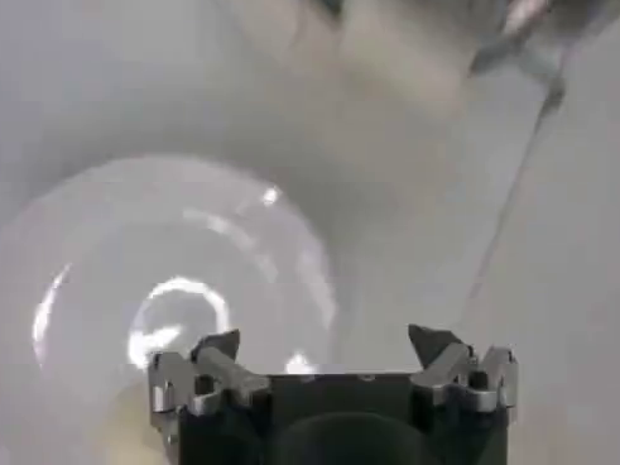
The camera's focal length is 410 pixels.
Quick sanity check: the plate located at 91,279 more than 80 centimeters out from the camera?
no

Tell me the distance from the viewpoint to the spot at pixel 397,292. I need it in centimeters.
46.8 centimeters

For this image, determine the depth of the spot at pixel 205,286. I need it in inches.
15.1 inches

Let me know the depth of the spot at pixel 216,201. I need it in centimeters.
36.6 centimeters

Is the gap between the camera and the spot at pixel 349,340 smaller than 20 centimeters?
no

